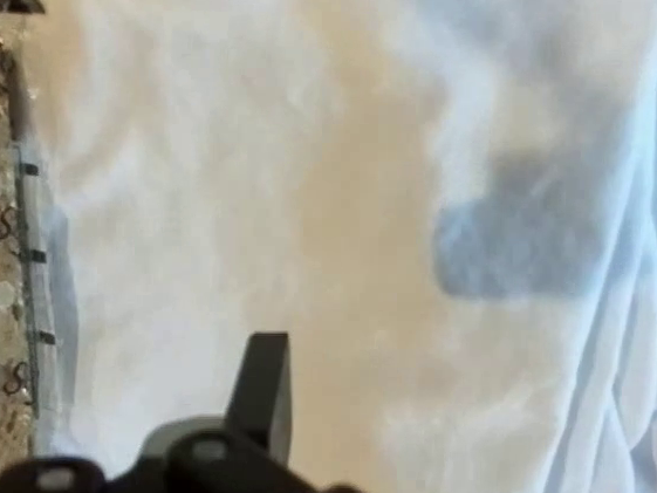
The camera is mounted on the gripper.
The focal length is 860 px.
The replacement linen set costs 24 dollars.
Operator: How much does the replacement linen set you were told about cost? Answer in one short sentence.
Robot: It costs 24 dollars.
Operator: Estimate how far from the lens the point at (617, 485) is.
Robot: 236 mm.
Operator: If I'm looking through this camera, how far away is the towel at (326, 175)?
Robot: 220 mm.
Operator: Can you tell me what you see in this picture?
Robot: A pale cloth with shadows across it fills most of the view, with folds on the right, a speckled surface and a clear strip with black marks on the left, and part of a black gripper at the bottom.
Operator: What's the distance to the point at (327, 458) from the camera position?
Robot: 248 mm.
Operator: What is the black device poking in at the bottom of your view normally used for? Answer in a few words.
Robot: Gripping and holding objects
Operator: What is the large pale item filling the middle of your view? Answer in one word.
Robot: Cloth
